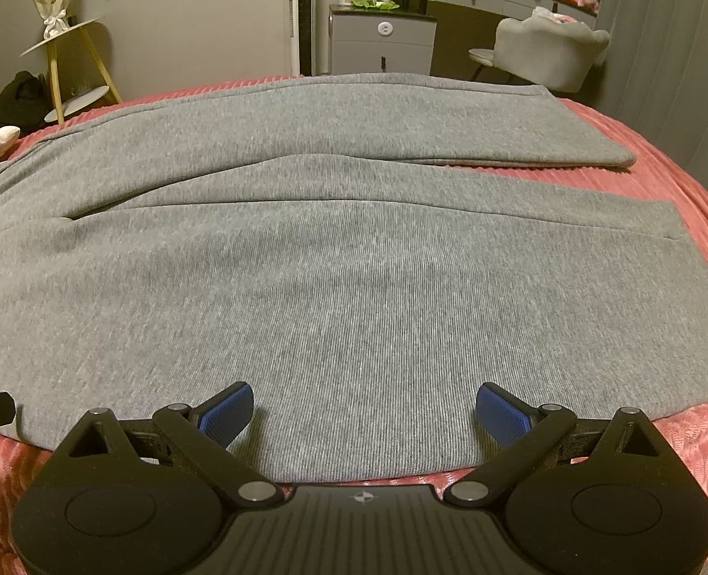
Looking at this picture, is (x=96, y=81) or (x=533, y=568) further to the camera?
(x=96, y=81)

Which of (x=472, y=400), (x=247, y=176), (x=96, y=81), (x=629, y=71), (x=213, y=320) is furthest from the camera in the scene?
(x=96, y=81)

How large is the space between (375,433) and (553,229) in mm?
205

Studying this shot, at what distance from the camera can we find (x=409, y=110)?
1.176ft

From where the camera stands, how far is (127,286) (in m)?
0.200

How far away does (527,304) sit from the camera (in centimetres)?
19.8

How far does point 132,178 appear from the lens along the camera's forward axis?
25.2 cm

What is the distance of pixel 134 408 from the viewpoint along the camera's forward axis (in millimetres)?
150

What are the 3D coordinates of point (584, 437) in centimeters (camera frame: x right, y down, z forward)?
(6.0, 3.9, 7.3)

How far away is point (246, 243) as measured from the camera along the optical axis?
21.5 cm

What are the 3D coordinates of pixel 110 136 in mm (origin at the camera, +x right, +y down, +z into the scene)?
(-288, -181, 324)

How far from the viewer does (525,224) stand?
24.3 centimetres

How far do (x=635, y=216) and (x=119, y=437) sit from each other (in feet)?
1.348

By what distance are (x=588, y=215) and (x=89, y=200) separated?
1.435 feet

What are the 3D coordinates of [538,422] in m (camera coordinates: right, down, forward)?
(0.051, 0.037, 0.084)

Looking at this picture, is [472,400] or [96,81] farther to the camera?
[96,81]

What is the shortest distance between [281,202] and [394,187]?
0.083 m

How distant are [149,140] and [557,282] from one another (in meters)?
0.374

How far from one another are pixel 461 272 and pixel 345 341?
8.4 cm

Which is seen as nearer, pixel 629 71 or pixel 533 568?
pixel 533 568

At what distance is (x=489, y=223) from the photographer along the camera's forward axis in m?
0.240

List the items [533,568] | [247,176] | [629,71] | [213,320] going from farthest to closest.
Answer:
1. [629,71]
2. [247,176]
3. [213,320]
4. [533,568]

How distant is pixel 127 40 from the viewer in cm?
124.4
